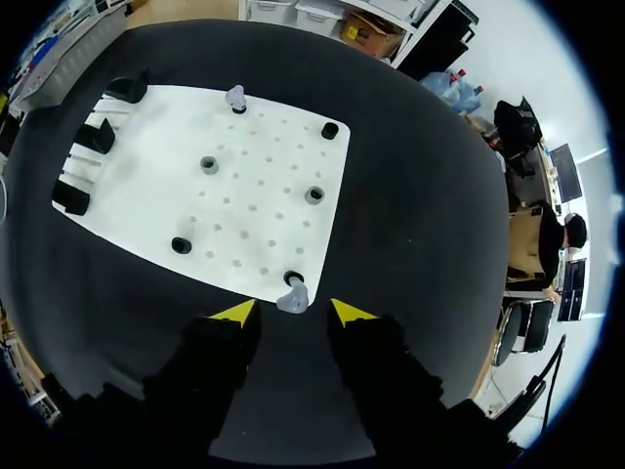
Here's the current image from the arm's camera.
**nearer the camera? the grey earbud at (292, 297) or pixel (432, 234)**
The grey earbud at (292, 297)

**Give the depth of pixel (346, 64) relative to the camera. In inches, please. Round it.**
Approx. 8 in

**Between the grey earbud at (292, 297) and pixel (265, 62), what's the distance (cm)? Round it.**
Approx. 23 cm

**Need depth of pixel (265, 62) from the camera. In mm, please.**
Approx. 173 mm

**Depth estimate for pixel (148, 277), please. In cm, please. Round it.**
Approx. 12 cm

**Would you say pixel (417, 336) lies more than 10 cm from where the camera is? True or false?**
True

